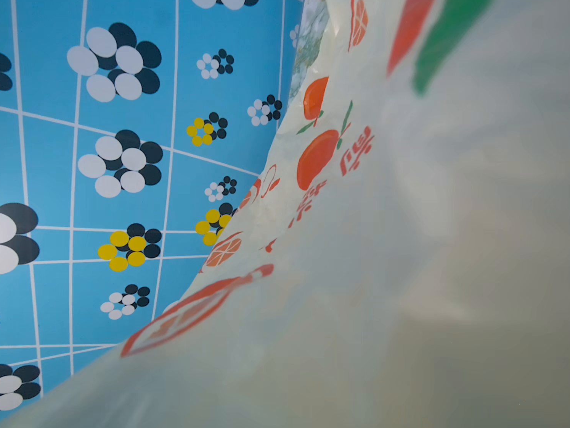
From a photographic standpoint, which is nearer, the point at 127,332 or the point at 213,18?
the point at 213,18

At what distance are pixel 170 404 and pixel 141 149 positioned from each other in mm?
441

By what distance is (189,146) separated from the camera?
47.0 centimetres

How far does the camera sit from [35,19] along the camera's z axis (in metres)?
0.35

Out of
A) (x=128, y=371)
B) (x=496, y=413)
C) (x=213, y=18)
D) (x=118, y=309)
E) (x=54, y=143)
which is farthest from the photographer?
(x=118, y=309)

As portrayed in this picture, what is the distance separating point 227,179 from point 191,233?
0.12m

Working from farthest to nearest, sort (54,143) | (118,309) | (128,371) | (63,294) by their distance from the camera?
(118,309), (63,294), (54,143), (128,371)

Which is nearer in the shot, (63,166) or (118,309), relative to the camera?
(63,166)

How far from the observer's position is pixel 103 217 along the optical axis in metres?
0.45

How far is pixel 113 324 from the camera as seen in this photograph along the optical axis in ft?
1.68

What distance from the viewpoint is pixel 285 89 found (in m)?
0.51

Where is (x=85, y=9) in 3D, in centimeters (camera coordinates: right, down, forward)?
(-27.4, -26.3, 36.4)

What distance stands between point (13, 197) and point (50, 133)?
0.10 m

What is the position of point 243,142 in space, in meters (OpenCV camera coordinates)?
(-0.079, -0.133, 0.509)

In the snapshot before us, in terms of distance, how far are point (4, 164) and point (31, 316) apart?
0.24m

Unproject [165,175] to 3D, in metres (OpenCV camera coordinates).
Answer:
(-0.212, -0.066, 0.468)

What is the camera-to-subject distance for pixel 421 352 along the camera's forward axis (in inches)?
2.92

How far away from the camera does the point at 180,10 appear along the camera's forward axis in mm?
406

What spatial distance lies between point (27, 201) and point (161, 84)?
0.26m

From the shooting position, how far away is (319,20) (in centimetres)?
36.0

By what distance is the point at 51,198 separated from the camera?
41.1 centimetres

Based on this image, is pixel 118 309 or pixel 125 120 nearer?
pixel 125 120

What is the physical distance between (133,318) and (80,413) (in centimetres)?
54.2
